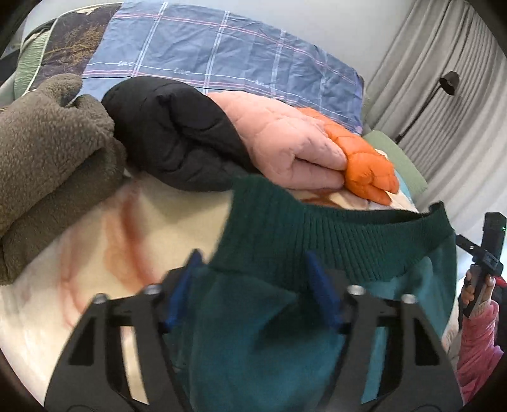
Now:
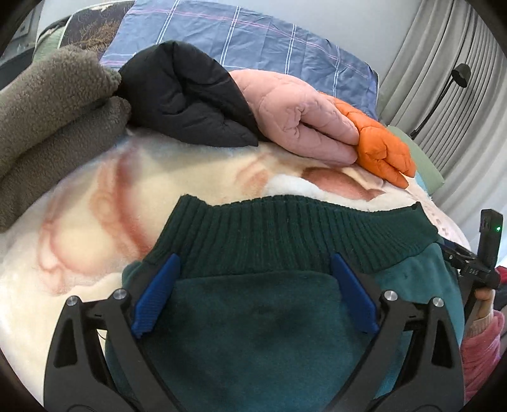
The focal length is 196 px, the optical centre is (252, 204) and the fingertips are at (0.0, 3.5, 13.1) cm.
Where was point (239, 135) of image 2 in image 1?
[236, 179]
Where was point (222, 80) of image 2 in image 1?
[218, 121]
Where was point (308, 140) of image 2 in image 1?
[300, 176]
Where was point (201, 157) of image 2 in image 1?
[203, 203]
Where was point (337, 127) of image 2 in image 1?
[327, 159]
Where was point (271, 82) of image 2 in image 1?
[265, 117]
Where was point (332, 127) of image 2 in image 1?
[323, 160]
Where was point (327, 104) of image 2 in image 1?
[319, 139]
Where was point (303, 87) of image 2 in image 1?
[296, 121]
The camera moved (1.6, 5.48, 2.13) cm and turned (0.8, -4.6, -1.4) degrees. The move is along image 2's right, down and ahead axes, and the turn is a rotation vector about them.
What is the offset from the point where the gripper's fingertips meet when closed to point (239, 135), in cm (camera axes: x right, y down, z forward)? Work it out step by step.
In image 1: (236, 179)
Lens distortion: small
Corrected for the turn = (236, 179) rotated by (-0.8, 4.6, 1.4) degrees = (252, 182)
Disparity in y = 182 - 135 = 47 px
Pixels from centre = 182 - 204 = -22 px
Depth = (focal length · move down - pixels from centre · move ahead) / disparity = (196 · 5.48 - (-22) · 2.13) / 47 = (1074.08 - (-46.86)) / 47 = 1120.94 / 47 = 23.8 cm
Right of the camera ≈ -1.6 cm
Down from the camera ≈ -8.7 cm
Offset = (right, down, depth) - fingertips = (-1.6, -8.7, 23.8) - (0.0, 3.5, 13.1) = (-1.6, -12.2, 10.7) cm
If I closed now, would that point be between the fingertips? no
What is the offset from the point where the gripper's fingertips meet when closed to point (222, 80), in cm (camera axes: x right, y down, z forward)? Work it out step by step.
In image 1: (218, 121)
Lens distortion: too large to triangulate
Depth by eye ≈ 20.2 cm
Right of the camera ≈ -3.6 cm
Down from the camera ≈ -15.2 cm
Offset = (right, down, depth) - fingertips = (-3.6, -15.2, 20.2) - (0.0, 3.5, 13.1) = (-3.6, -18.7, 7.1) cm
If I closed now, would that point be between the fingertips? no
